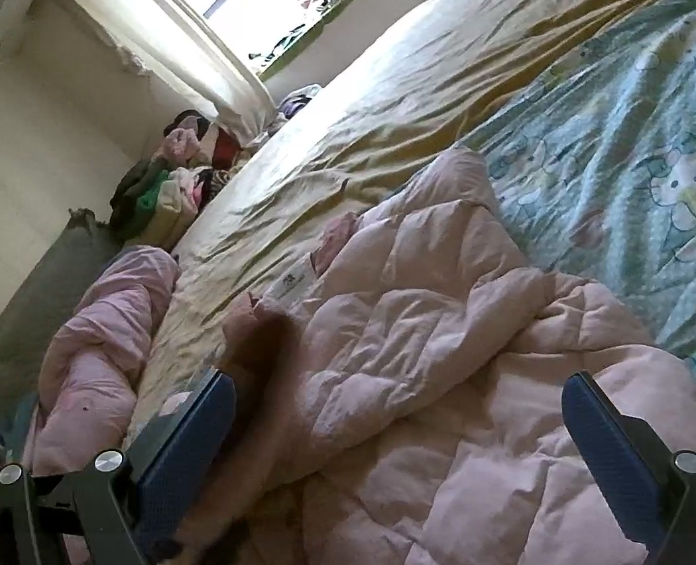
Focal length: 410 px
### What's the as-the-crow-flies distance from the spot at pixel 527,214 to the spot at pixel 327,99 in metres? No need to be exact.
1.1

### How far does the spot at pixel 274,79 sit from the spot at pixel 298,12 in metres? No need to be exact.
0.5

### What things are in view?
Bed sheets, a quilted pink blanket, a pink bundle of bedding, a pile of fabric, a curtain, a window, a hand and gripper fingers.

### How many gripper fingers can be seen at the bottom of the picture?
There are two gripper fingers.

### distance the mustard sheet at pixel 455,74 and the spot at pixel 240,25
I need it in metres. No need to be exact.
2.8

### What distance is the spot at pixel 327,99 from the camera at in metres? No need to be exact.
1.2

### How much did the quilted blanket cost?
Can't tell from the photo.

